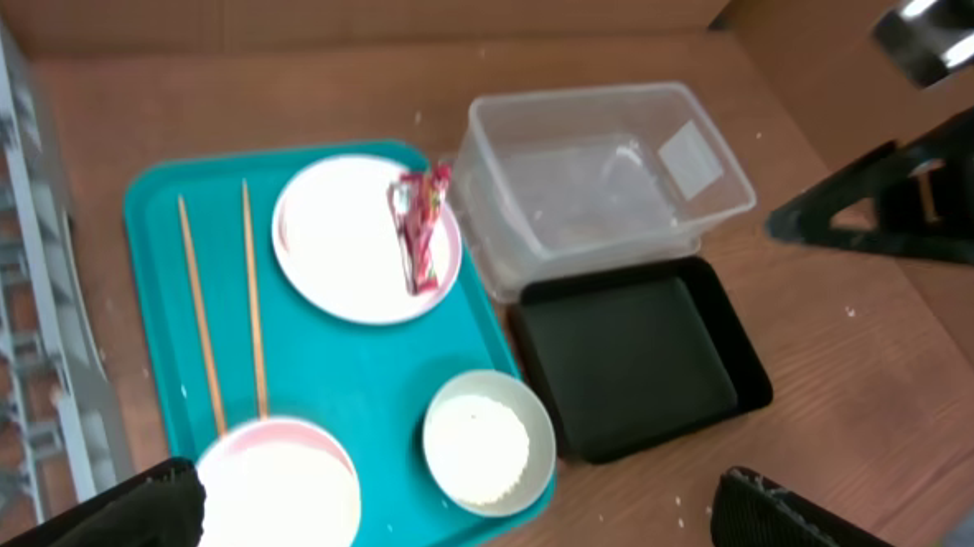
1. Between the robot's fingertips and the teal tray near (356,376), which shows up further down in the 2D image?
the robot's fingertips
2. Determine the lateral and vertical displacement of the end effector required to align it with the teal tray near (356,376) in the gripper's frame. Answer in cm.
left 9 centimeters; down 20 centimeters
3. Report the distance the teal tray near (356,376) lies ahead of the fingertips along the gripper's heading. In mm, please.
332 millimeters
